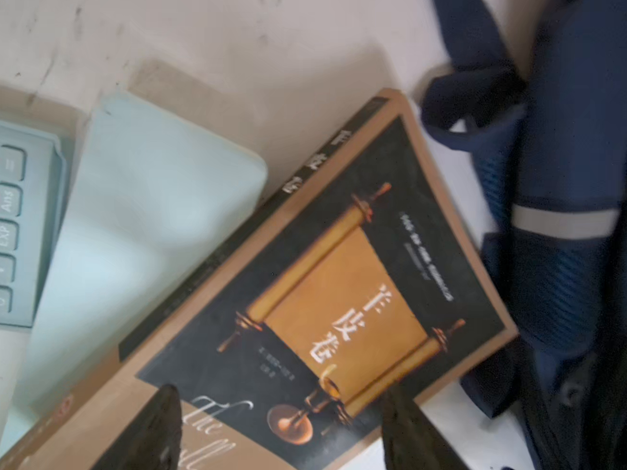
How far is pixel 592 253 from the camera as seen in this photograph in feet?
0.517

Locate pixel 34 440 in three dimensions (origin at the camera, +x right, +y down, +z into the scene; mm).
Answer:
(-112, 77, 121)

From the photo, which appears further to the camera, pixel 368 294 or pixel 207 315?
pixel 368 294

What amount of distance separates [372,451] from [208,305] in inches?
7.15

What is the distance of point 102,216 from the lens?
11.8 centimetres

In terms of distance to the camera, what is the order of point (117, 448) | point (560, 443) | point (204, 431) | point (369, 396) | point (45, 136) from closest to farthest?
point (117, 448)
point (45, 136)
point (204, 431)
point (369, 396)
point (560, 443)

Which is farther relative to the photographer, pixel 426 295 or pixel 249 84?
pixel 426 295

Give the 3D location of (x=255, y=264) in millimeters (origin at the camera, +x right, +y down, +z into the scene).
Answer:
(-23, 11, 124)

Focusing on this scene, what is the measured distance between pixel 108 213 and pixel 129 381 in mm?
62

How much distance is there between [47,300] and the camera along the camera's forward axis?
12.3 cm

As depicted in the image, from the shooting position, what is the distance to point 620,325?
0.181 meters

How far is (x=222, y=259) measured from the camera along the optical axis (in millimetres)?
124

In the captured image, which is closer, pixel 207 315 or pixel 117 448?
pixel 117 448

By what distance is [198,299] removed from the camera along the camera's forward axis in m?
0.121

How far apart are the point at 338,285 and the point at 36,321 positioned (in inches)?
5.04

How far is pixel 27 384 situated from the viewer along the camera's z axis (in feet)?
0.437

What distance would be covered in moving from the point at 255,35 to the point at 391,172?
0.078m

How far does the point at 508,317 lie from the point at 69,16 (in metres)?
0.245

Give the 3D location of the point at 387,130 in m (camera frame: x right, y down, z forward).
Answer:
(0.028, -0.038, 0.126)

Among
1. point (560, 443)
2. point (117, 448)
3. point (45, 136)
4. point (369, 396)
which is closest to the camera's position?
point (117, 448)

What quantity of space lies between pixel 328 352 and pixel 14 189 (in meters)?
0.146

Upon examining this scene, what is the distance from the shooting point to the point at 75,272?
0.403 ft

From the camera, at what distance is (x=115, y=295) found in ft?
0.426
